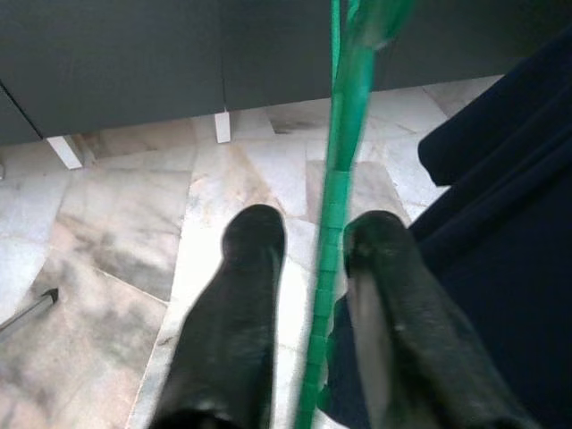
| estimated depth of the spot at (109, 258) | 31.1 in |
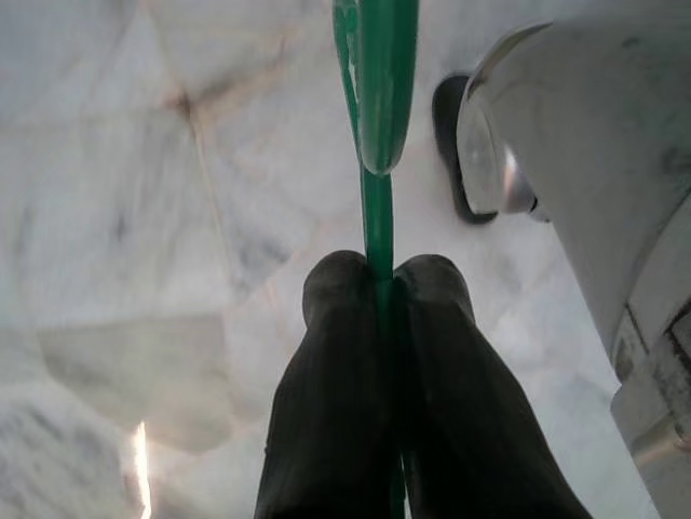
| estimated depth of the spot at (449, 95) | 21.0 in |
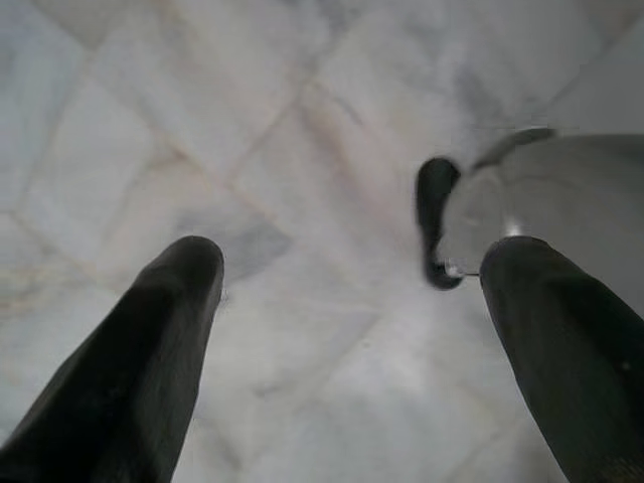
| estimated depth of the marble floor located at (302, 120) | 22.3 in |
